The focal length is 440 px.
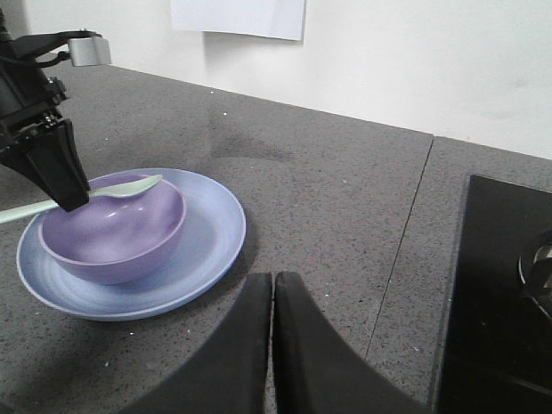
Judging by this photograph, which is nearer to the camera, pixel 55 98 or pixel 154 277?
pixel 55 98

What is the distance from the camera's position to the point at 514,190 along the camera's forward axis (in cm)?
56.5

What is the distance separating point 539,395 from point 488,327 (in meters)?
0.065

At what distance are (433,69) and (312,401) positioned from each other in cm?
64.8

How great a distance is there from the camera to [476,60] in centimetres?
60.3

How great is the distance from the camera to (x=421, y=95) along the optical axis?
2.162 feet

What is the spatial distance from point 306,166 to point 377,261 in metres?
0.193

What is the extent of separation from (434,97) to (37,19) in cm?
77.3

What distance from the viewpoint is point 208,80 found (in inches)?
31.35

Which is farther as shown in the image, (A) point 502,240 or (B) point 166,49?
(B) point 166,49

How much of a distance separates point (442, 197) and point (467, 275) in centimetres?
13.9

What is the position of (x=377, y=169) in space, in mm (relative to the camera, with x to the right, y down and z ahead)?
(137, -51, 602)

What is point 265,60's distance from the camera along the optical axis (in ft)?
2.394

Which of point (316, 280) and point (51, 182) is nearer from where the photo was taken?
point (51, 182)

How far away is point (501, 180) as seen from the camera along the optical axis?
59.0 centimetres

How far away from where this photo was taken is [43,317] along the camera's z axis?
0.394 meters

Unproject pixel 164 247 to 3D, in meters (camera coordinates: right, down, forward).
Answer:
(-0.098, 0.035, 0.392)

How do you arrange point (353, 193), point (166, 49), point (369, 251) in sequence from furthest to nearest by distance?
1. point (166, 49)
2. point (353, 193)
3. point (369, 251)

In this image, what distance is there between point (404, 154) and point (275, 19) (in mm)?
283

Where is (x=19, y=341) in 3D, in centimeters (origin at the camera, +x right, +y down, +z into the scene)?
(-21.2, 11.1, 37.4)

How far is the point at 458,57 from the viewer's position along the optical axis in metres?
0.609

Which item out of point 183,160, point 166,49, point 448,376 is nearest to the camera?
point 448,376

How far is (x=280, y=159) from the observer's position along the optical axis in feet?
2.022
